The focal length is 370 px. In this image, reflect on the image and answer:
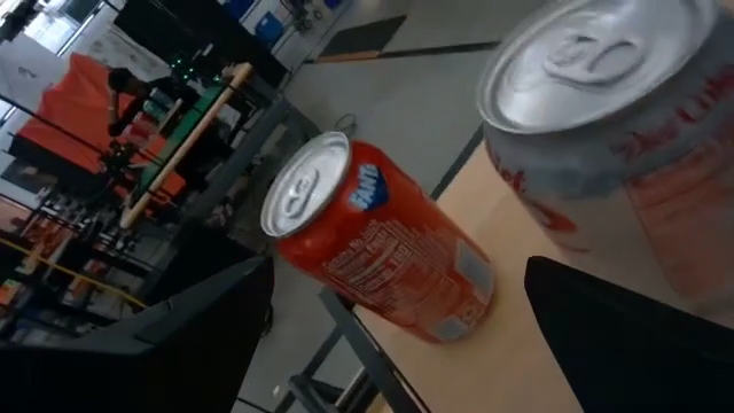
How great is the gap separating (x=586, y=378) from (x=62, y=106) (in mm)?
3929

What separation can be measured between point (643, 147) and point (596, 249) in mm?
46

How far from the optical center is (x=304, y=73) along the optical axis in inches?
154.66

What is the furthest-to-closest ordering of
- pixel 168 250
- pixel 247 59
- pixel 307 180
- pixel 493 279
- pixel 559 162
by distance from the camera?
1. pixel 247 59
2. pixel 168 250
3. pixel 493 279
4. pixel 307 180
5. pixel 559 162

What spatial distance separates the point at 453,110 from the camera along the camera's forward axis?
6.144 feet

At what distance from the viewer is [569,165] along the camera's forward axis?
99 millimetres

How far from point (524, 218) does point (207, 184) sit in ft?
8.790

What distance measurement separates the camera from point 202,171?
2619 millimetres

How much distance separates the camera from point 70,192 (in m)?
2.915

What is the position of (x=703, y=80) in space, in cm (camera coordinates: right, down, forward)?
(7.7, -3.0, 8.5)

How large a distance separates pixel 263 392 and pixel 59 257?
145.7cm

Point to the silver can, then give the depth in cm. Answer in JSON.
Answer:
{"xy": [621, 149], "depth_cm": 9.2}

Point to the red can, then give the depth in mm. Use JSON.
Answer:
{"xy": [379, 252], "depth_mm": 150}

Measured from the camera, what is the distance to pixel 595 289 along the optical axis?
81 millimetres

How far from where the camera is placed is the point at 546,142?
0.323ft

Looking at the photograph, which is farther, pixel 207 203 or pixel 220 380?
pixel 207 203

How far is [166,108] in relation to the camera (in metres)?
2.501

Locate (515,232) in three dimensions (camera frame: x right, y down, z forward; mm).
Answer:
(86, 13, 219)

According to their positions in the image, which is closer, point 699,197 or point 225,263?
point 699,197
